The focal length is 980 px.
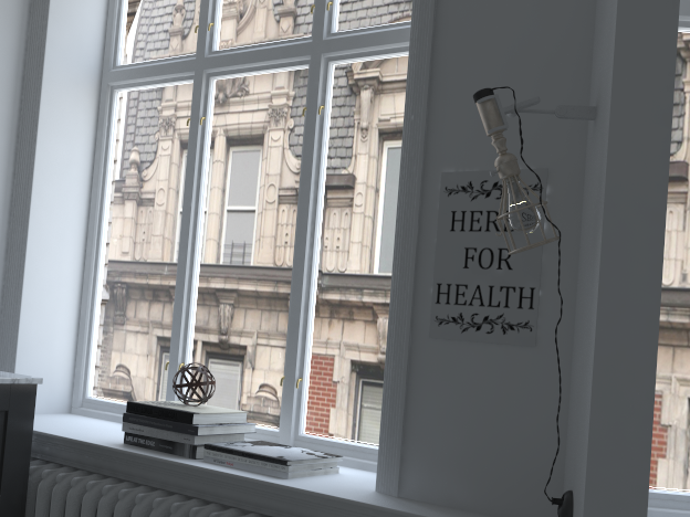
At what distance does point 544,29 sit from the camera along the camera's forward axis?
261cm

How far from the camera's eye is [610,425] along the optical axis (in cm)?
214

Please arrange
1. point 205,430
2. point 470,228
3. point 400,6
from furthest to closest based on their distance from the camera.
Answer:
1. point 400,6
2. point 205,430
3. point 470,228

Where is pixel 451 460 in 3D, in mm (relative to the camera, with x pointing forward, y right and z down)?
(2632, 283, 538)

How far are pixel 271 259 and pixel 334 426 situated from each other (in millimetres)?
651

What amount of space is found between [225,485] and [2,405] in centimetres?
82

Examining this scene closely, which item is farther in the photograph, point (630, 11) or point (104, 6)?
point (104, 6)

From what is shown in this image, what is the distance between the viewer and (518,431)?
2534 mm

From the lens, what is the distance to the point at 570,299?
2.49 m

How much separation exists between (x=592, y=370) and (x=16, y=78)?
8.84 feet

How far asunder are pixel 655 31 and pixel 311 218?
1.48 meters

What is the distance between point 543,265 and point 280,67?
57.0 inches

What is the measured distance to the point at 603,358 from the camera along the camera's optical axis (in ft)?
7.07

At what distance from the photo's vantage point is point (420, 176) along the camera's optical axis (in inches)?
109

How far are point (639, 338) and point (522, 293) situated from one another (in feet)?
1.49

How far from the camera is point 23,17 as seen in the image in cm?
389

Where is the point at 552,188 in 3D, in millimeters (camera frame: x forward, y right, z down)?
(2549, 526, -179)

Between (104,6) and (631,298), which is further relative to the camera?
(104,6)

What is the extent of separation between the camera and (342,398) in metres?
3.28

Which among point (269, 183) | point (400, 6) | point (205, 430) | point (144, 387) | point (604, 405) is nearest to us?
point (604, 405)

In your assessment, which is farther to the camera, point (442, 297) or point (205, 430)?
point (205, 430)

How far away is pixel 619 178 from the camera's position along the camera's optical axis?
218 centimetres

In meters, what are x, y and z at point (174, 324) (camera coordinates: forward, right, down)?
(3.72, -0.65, 0.25)
